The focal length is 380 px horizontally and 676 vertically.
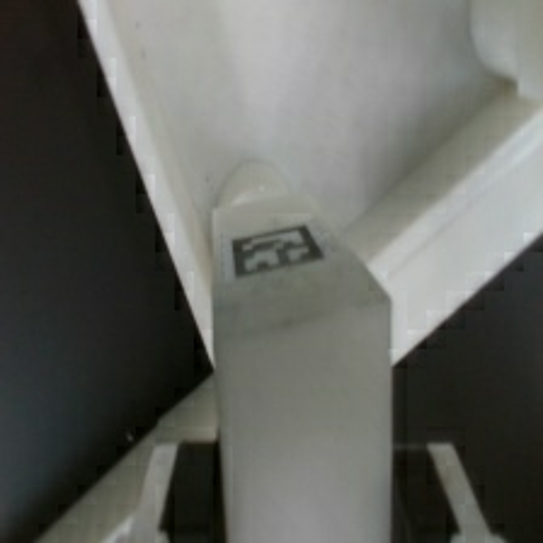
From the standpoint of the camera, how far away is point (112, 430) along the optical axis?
17.0cm

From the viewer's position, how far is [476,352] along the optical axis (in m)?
0.19

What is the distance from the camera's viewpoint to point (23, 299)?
0.504ft

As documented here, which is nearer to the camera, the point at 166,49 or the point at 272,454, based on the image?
the point at 272,454

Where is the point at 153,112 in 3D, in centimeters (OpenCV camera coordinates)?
(-4.2, -3.0, 13.2)

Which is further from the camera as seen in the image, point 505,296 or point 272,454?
point 505,296

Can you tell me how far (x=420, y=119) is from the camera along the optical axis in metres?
0.16

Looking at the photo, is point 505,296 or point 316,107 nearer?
point 316,107

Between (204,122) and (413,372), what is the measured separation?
4.56 inches

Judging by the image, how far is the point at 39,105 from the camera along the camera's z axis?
0.14 meters

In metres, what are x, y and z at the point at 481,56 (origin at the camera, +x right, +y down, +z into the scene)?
(0.082, -0.047, 0.153)

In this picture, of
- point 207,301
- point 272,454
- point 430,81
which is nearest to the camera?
point 272,454

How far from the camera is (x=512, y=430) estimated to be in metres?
0.20

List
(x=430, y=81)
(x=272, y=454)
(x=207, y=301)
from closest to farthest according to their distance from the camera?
(x=272, y=454), (x=207, y=301), (x=430, y=81)

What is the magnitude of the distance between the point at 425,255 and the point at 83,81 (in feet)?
0.43

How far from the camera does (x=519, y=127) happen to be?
0.14 meters

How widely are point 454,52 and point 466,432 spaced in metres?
0.11

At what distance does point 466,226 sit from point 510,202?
0.02 metres

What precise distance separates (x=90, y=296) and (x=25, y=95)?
0.158 feet

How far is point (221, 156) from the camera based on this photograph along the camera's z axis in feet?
0.49

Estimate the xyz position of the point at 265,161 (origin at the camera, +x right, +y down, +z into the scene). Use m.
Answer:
(-0.004, -0.024, 0.153)

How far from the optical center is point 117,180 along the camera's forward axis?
150mm

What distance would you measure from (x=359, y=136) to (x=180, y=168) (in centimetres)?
7.2
